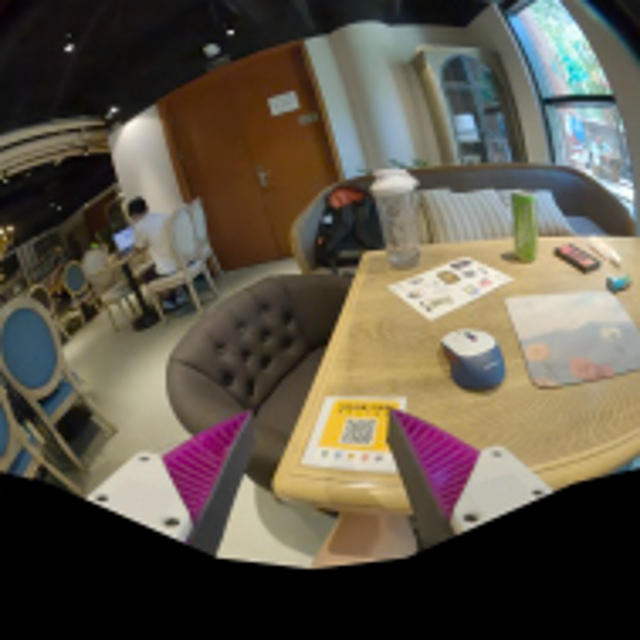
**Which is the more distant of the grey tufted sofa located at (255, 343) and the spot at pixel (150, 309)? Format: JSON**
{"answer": "spot at pixel (150, 309)"}

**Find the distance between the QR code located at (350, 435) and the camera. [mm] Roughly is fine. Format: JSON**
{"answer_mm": 314}

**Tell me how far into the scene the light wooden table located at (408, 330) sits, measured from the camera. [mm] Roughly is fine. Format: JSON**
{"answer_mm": 453}

